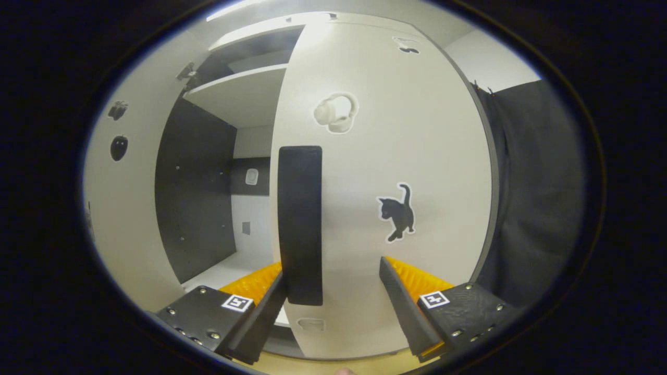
> The surface at 336,138 is how far from the camera?
About 0.143 m
> Camera-to-surface at 282,96 range?
About 0.142 m
> What's the camera's distance to the surface at 408,137?
About 0.144 m
> From the camera, how far is the surface at 318,66?
About 0.142 m
> How far off is the surface at 461,143 from whoever took this picture?
About 0.145 m
> Depth reading at the surface at 350,88?
About 0.142 m
> What's the camera depth reading for the surface at 374,203?
About 0.145 m
